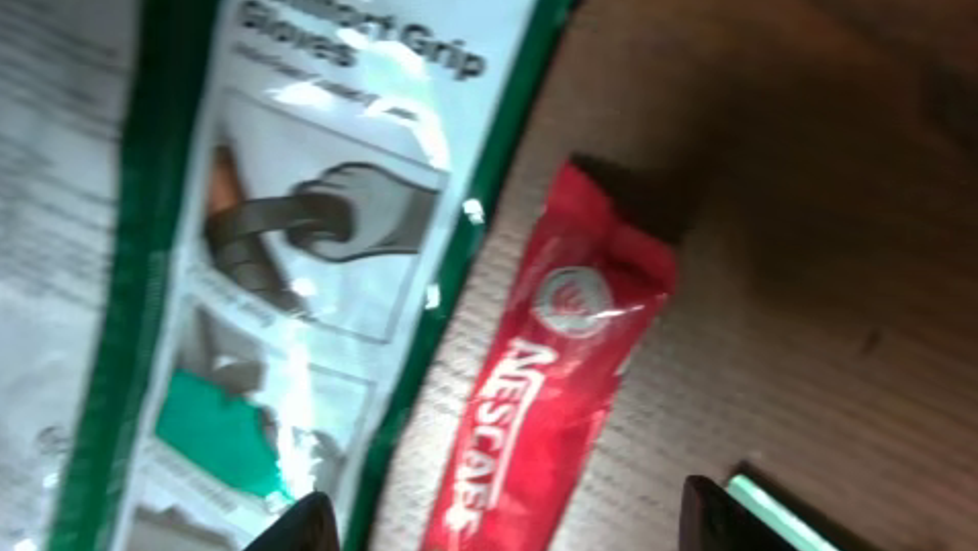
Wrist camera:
> Based on the image, should the gripper go right or left to line up with the package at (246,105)? Return JSON.
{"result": "left"}
> With a forward move of 10 centimetres, do the fingertips end up beyond where they'd be level with the package? Return JSON.
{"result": true}
